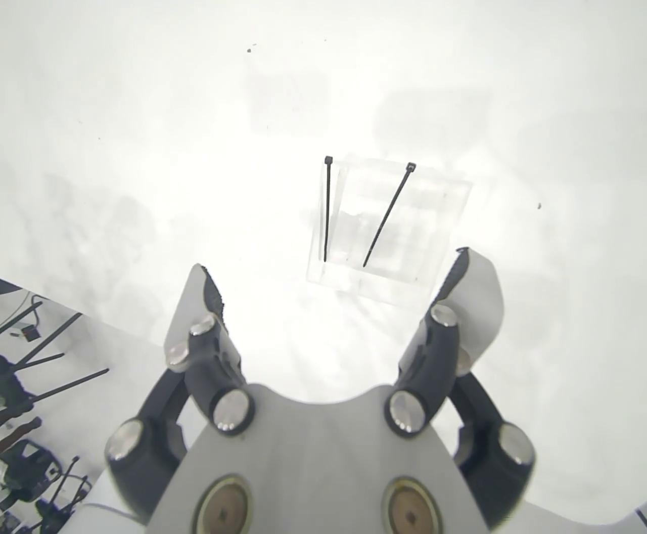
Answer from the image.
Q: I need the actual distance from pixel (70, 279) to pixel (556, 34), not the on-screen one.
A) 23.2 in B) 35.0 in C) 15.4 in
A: A)
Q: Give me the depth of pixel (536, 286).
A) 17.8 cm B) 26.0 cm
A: A)
